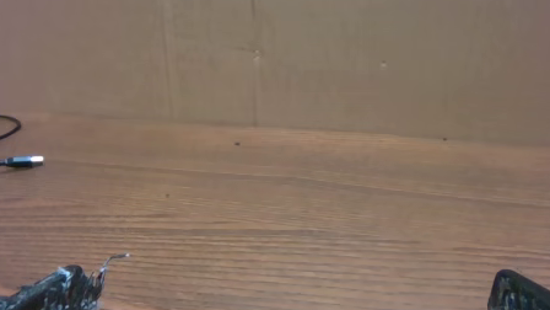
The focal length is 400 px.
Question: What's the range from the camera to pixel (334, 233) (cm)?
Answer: 40.7 cm

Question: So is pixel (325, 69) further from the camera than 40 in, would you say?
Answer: no

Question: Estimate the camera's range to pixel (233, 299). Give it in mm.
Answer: 335 mm

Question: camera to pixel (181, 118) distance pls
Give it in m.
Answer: 0.687 m

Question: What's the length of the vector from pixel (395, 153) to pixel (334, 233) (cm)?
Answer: 20.8 cm

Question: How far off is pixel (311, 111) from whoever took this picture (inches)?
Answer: 24.8 in

